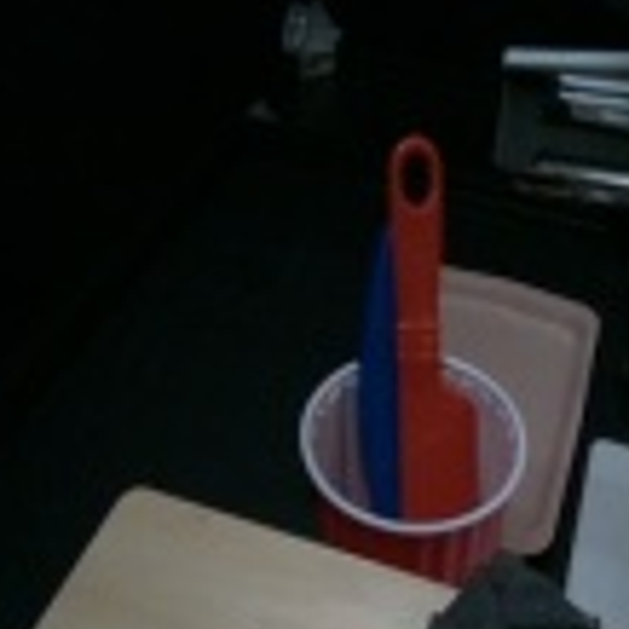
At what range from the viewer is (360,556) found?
15.10 inches

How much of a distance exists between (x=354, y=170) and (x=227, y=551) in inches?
20.36

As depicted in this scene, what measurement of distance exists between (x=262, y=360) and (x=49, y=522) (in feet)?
0.567

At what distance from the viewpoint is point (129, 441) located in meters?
0.594

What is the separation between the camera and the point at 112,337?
67.5cm

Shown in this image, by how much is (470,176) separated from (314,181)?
14.0 cm

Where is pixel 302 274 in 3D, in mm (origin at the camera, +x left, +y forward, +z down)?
(7, 730, -23)

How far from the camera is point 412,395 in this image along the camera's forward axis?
1.400 feet

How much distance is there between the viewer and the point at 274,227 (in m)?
0.779

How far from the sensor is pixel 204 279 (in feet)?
2.383

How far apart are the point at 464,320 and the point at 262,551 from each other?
1.092ft

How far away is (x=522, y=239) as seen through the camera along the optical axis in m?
0.752

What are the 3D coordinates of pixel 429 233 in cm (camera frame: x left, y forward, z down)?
(-5.4, 42.3, -2.8)

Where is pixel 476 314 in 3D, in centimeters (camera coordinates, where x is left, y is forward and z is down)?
(-12.0, 67.1, 0.0)

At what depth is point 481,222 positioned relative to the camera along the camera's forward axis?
771 millimetres

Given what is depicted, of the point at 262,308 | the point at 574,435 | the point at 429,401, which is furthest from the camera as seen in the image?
the point at 262,308

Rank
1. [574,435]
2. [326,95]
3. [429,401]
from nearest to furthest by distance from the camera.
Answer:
[429,401], [574,435], [326,95]

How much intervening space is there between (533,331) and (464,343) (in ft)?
0.176

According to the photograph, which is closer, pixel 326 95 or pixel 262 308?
pixel 262 308

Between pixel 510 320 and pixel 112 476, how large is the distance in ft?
0.959

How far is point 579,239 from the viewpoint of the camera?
75.1 centimetres

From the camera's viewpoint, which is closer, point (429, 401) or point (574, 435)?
point (429, 401)

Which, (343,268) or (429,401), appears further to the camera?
(343,268)
